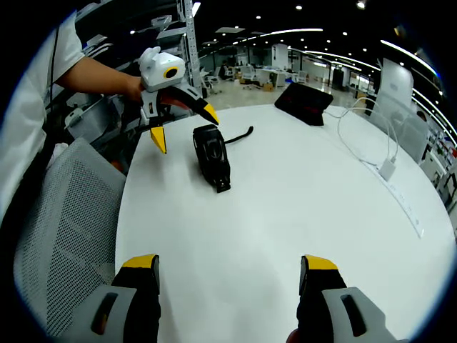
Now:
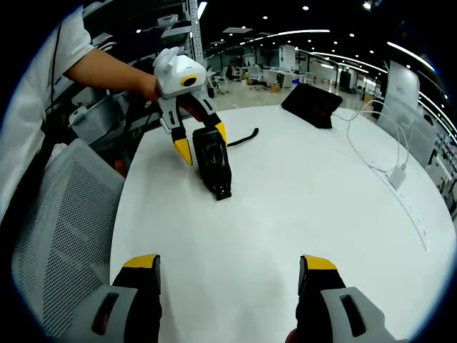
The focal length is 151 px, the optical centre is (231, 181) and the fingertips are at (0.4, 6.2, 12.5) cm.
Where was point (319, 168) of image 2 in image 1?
[312, 163]
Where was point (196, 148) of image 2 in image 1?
[196, 144]
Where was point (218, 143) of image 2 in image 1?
[217, 140]
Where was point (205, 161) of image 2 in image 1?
[206, 156]
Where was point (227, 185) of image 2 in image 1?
[227, 178]
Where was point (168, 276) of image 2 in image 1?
[167, 276]
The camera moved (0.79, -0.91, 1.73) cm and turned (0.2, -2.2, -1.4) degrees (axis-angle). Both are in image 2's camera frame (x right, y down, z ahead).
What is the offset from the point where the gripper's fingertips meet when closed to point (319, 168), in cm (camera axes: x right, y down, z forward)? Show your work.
Match in image 1: (312, 163)
Lens distortion: too large to triangulate
Depth by eye ≈ 26.1 cm
Right of the camera ≈ 17.4 cm
Down from the camera ≈ -2.4 cm
Offset = (right, down, depth) − fingertips = (17.4, -2.4, 26.1) − (0.4, 6.2, 12.5) = (17.0, -8.6, 13.6) cm
Between the fingers? no
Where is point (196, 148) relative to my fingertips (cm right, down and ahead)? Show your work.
Match in image 1: (196, 144)
Lens distortion: small
Without the rotation = (196, 144) rotated by (-0.2, 2.2, 1.4) degrees = (203, 144)
Parallax in x = 203 − 196 = 7 px, too small to triangulate
Depth by eye ≈ 22.5 cm
Right of the camera ≈ -5.4 cm
Down from the camera ≈ -5.0 cm
Offset = (right, down, depth) − fingertips = (-5.4, -5.0, 22.5) − (0.4, 6.2, 12.5) = (-5.8, -11.2, 10.0) cm
Between the fingers? no
